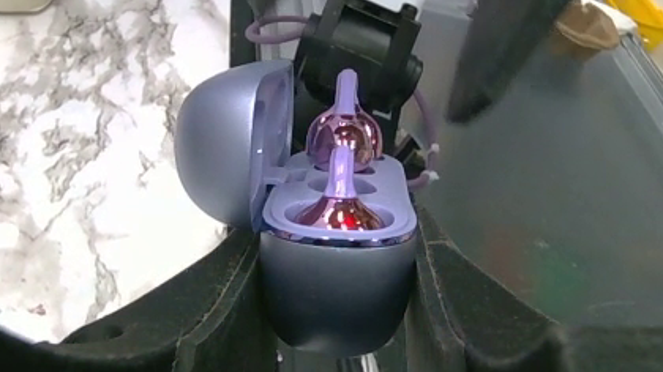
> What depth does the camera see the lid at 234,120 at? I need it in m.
Somewhere near 0.114 m.
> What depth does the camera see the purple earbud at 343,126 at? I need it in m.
Somewhere near 0.131 m.
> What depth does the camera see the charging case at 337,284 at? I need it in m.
Somewhere near 0.106 m.
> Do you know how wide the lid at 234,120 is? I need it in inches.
It's about 0.9 in across.
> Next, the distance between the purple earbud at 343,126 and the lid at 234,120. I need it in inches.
About 1.0 in, straight-line.
